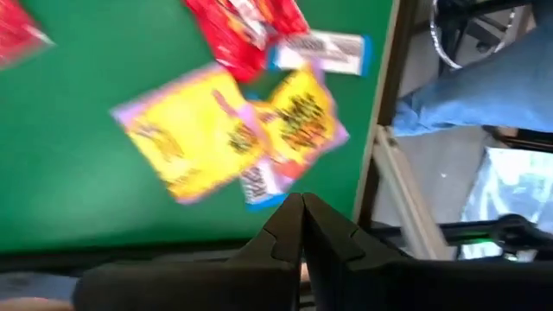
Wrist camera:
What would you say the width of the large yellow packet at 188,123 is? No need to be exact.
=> About 81 millimetres across.
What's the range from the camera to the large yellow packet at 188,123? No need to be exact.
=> I'd estimate 200 millimetres.
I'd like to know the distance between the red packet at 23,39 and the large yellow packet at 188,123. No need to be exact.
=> roughly 102 millimetres
